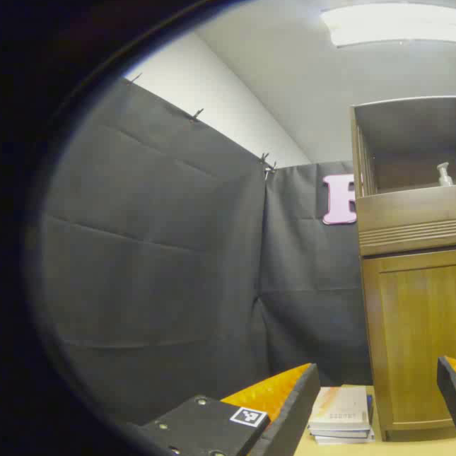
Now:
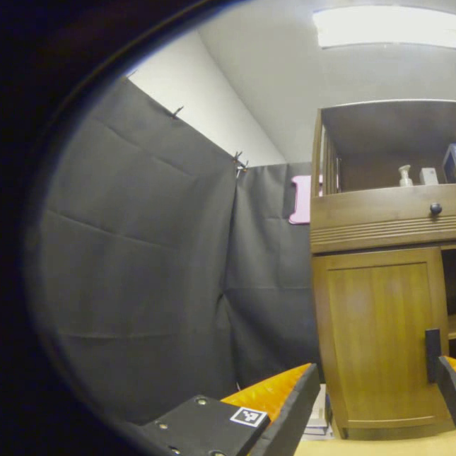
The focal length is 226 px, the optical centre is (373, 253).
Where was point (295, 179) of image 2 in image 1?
[326, 179]
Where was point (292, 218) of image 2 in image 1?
[326, 219]
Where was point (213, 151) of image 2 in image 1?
[238, 153]
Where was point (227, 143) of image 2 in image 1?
[251, 144]
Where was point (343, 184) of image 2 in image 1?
[380, 184]
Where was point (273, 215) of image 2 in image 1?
[306, 216]
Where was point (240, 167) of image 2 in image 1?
[268, 169]
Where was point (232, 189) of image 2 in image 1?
[262, 190]
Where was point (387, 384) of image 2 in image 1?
hidden
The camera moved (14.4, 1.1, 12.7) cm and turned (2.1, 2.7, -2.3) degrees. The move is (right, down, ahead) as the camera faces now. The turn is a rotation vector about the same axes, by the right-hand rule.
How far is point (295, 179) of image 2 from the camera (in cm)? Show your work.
Same point in image 1: (326, 179)
Lens distortion: too large to triangulate
Depth: about 122.2 cm
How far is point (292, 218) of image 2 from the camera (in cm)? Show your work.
Same point in image 1: (326, 219)
Lens distortion: too large to triangulate
Depth: about 115.5 cm
